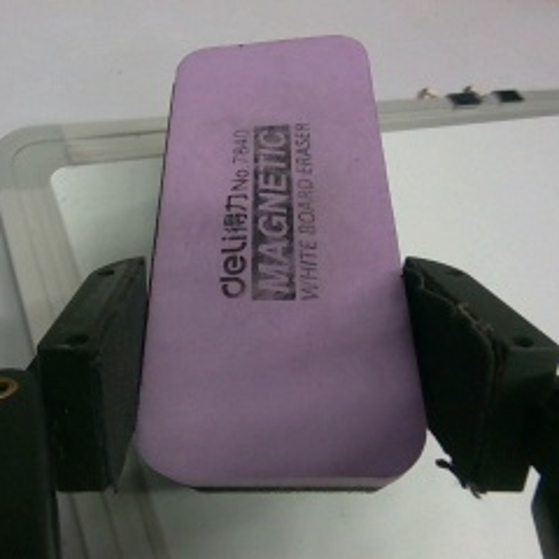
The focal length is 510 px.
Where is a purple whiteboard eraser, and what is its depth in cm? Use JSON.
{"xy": [282, 408], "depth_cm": 8.0}
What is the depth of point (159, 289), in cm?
8.9
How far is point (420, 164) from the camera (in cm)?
21.6
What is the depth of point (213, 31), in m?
0.240
